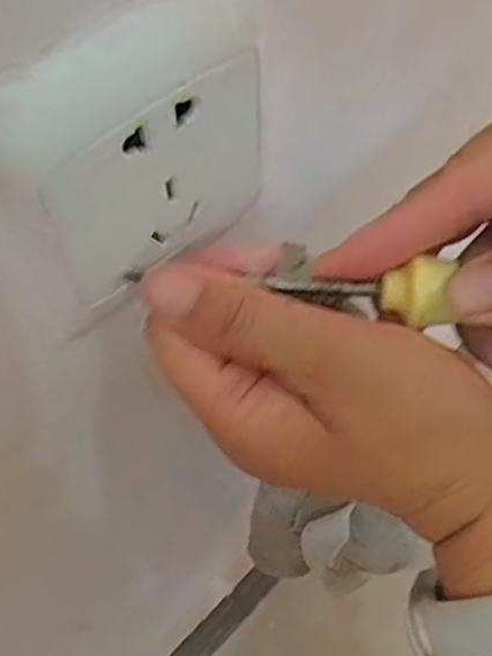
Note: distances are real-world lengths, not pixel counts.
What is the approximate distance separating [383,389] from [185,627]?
0.390 m

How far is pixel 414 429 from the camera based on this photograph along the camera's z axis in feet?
0.585

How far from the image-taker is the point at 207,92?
0.185 metres

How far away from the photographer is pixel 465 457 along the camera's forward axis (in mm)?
181

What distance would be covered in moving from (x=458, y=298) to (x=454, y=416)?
3.2 centimetres

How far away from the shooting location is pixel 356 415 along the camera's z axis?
17.9cm

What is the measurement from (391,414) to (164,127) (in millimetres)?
93

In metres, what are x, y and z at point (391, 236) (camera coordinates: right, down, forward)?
(0.040, -0.025, 0.194)

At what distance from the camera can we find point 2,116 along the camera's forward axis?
0.154m

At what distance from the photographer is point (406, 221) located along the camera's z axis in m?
0.192

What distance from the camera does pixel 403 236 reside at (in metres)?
0.194

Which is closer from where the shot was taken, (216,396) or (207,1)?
(207,1)

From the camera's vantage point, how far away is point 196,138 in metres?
0.194

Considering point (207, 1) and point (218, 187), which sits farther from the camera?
point (218, 187)

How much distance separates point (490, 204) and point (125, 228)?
99 mm

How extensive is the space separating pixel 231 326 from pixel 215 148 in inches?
2.06

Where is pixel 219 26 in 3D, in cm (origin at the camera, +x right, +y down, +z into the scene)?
(-0.6, -7.5, 17.9)

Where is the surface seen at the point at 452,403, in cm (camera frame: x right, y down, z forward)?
(5.4, 2.0, 18.2)

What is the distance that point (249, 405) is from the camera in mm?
192

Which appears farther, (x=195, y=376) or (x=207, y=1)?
(x=195, y=376)

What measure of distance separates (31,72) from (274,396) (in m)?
0.097
